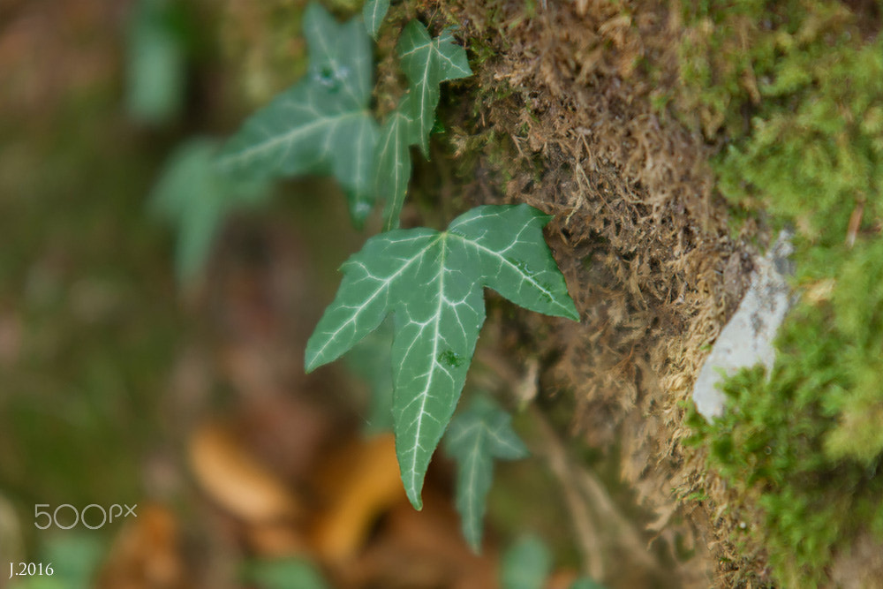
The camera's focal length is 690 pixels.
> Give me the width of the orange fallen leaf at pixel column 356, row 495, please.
0.022 meters
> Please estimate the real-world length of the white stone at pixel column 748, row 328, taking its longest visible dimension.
0.032 meters
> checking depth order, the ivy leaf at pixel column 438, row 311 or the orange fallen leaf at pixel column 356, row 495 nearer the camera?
the ivy leaf
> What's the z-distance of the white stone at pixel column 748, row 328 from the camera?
0.108 meters
